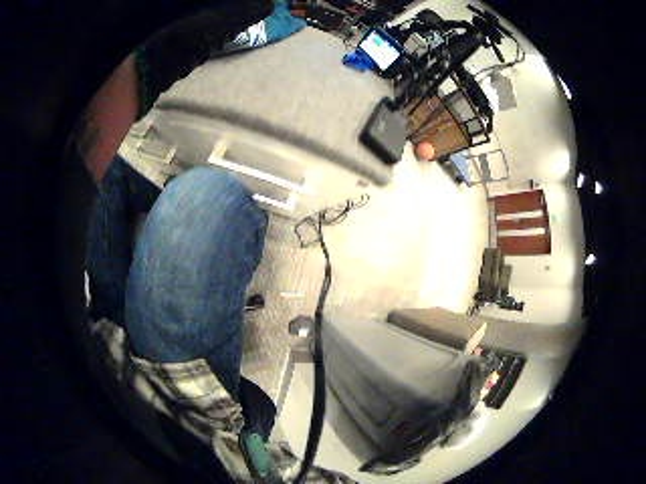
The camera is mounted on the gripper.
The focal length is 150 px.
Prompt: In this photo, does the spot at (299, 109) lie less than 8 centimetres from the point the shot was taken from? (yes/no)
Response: no

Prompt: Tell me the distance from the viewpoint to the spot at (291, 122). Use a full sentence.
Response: The distance between the camera and the spot at (291, 122) comes out to 16 centimetres.

